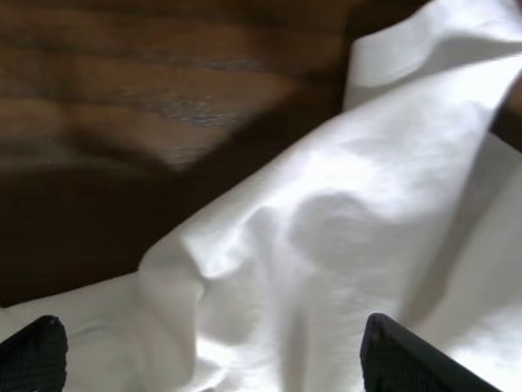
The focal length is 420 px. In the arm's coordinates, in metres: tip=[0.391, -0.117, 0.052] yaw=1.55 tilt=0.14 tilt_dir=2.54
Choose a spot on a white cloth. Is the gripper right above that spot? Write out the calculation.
White cloth: at (402, 220)
Spot straight below the gripper: (193, 250)
Gap right in the picture: about 0.072 m
Gap up in the picture: about 0.007 m
Picture right, in the arm's axes = (cos(yaw), sin(yaw)) = (cos(1.55), sin(1.55)) = (0.021, 1.000)
Picture up, in the arm's axes = (-sin(yaw), cos(yaw)) = (-1.000, 0.021)
Move = gap right * picture right + gap up * picture up = 0.072 * (0.021, 1.000) + 0.007 * (-1.000, 0.021) = (-0.005, 0.072) m
Target = tip + move = (0.391, -0.117) + (-0.005, 0.072) = (0.386, -0.045) m
Length of the move = sqrt((-0.005)^2 + 0.072^2) = 0.072 m
Lined up (within 0.02 m)? 0.072 >= 0.02, so no
